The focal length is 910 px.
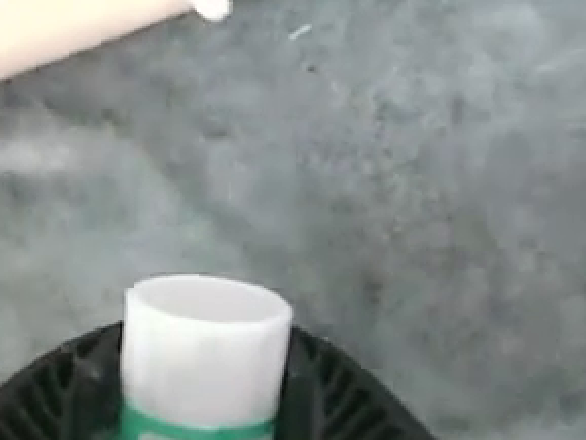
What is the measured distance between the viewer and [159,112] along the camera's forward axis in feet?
0.470

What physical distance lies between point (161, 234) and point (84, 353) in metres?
0.030

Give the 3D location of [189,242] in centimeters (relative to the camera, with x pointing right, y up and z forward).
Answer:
(-1.7, -0.4, 14.7)

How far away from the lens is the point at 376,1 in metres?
0.139

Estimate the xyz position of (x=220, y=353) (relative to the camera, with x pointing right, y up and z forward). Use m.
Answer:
(-0.009, -0.016, 0.111)

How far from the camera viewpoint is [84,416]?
0.377 ft

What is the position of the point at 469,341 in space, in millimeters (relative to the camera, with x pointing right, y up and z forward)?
(28, -20, 149)

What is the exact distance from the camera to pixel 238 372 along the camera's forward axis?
112 millimetres

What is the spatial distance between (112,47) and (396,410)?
0.071 m

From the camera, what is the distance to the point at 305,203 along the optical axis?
0.145 meters

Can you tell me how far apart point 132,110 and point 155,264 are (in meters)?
0.025

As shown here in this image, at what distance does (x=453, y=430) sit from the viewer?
0.152 meters

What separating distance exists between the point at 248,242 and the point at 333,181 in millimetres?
17

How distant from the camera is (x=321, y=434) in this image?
0.362 feet

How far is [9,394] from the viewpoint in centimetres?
11.1

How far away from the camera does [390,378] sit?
150 mm

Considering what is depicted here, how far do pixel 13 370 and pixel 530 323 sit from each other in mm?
85
